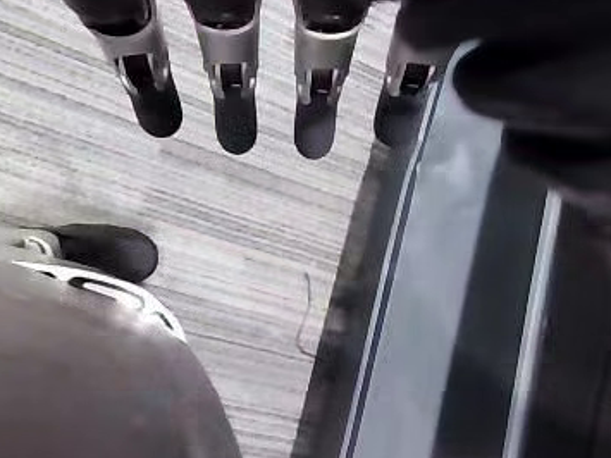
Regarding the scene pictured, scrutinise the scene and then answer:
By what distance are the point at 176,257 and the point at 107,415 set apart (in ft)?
1.639

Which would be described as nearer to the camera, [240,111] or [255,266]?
[240,111]

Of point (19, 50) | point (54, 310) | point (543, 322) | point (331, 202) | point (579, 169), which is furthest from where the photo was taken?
point (331, 202)

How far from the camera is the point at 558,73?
0.064 meters

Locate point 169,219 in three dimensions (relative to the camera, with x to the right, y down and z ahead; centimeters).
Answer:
(-15.6, -1.0, 59.9)

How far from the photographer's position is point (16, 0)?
1.816 feet

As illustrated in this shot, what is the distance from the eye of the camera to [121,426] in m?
0.110

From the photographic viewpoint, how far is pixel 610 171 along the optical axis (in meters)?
0.068

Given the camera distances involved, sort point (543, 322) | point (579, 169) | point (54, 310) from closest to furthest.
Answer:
point (579, 169), point (54, 310), point (543, 322)

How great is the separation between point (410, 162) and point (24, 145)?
15.91 inches

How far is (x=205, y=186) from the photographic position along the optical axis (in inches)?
24.29

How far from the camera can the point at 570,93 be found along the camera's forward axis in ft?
0.209

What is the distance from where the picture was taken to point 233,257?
625 mm

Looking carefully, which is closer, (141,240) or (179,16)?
(141,240)

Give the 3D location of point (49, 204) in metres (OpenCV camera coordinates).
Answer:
(-0.272, -0.026, 0.554)

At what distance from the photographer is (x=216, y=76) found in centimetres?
15.3

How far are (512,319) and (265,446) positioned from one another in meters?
0.329

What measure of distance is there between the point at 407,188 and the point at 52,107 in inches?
15.11

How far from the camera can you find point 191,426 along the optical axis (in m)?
0.123

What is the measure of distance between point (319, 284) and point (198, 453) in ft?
1.817

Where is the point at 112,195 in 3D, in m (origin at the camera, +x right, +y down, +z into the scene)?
(-0.212, -0.036, 0.577)

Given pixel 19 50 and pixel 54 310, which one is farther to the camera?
pixel 19 50

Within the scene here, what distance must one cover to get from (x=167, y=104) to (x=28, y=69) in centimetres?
48.6
